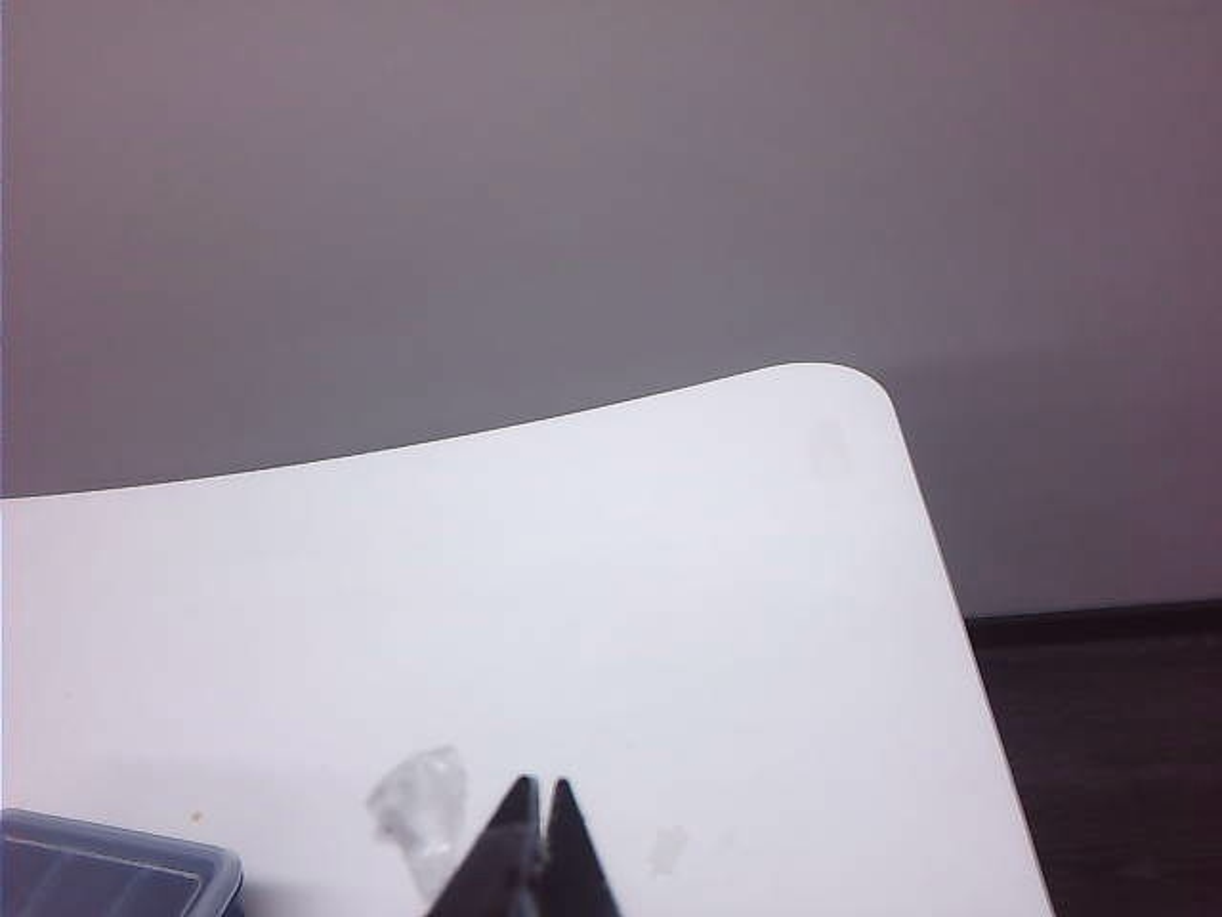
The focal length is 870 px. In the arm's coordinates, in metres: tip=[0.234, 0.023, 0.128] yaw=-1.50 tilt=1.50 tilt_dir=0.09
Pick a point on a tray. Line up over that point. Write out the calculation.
Tray: pixel (105, 883)
Going straight down, the gripper lands: below the picture
Offset right in the picture ~ -0.199 m
Offset up in the picture ~ 0.087 m
Picture right, in the arm's axes = (cos(yaw), sin(yaw)) = (cos(-1.50), sin(-1.50)) = (0.071, -0.997)
Picture up, in the arm's axes = (-sin(yaw), cos(yaw)) = (0.997, 0.071)
Move = offset right * picture right + offset up * picture up = -0.199 * (0.071, -0.997) + 0.087 * (0.997, 0.071) = (0.073, 0.205) m
Goal = tip + move = (0.234, 0.023) + (0.073, 0.205) = (0.307, 0.228) m
Distance to move = sqrt(0.073**2 + 0.205**2) = 0.218 m
Lined up already (within 0.02 m)? 0.218 >= 0.02, so no
